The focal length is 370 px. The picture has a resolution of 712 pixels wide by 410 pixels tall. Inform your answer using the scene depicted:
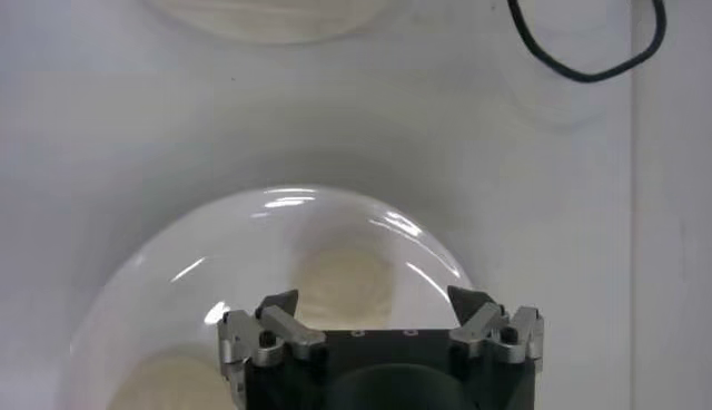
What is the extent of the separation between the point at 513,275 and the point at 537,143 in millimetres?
123

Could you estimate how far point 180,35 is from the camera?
0.881 feet

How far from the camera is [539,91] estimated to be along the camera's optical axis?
33.1 centimetres

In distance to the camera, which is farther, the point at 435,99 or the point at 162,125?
the point at 435,99

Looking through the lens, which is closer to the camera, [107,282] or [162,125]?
[107,282]

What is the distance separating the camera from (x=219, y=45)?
0.901 feet

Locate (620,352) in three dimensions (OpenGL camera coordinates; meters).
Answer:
(0.260, -0.140, -0.361)

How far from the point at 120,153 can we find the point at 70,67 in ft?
0.22

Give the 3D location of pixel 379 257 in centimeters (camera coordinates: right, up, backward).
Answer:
(1.7, -3.6, -29.2)

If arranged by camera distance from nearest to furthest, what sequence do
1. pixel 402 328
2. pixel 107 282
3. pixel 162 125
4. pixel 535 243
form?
pixel 107 282 < pixel 162 125 < pixel 402 328 < pixel 535 243

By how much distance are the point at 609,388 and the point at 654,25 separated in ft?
1.17

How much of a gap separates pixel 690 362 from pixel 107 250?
0.54m

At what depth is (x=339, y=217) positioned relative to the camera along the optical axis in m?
0.28

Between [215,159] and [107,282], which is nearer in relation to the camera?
[107,282]

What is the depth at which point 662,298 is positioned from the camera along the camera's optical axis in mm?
361

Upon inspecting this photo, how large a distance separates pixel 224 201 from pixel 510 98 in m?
0.26

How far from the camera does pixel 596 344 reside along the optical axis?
35.5 centimetres

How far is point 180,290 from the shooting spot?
262 millimetres

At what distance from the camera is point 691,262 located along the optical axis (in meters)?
0.37

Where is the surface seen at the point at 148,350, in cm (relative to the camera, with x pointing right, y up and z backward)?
(-15.0, -9.9, -25.9)

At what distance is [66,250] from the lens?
256 millimetres

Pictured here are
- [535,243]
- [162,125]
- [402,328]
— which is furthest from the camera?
[535,243]

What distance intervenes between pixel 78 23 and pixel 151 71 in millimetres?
56
